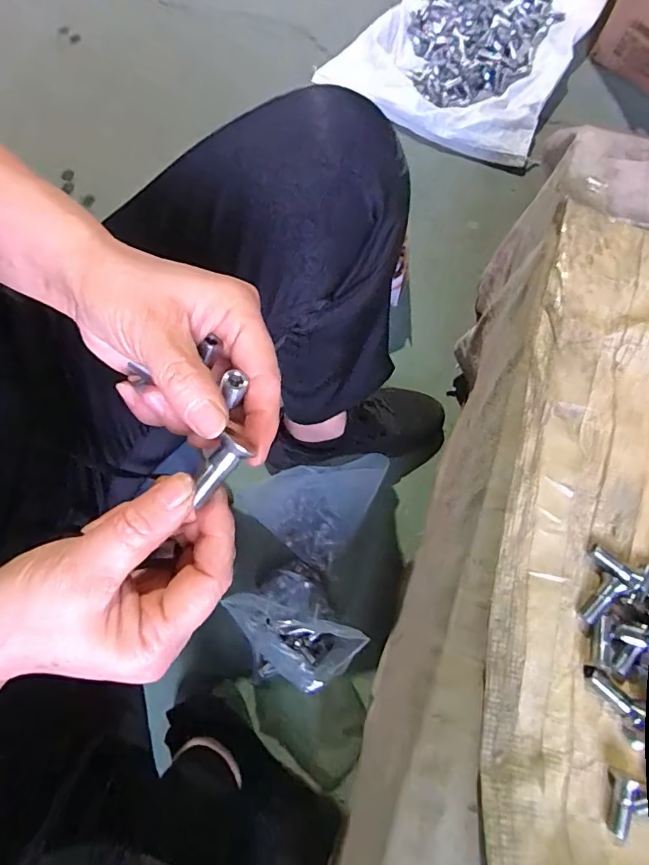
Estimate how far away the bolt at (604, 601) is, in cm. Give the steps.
Endpoints: (581, 621), (622, 582)
Real span ≈ 3.9 cm
Span in the image = sqrt((622 - 581)^2 + (621 - 582)^2) = 57 px
Focal length ≈ 490 px
Depth = focal length * real span / span in the image = 490 * 3.9 / 57 = 33.5 cm
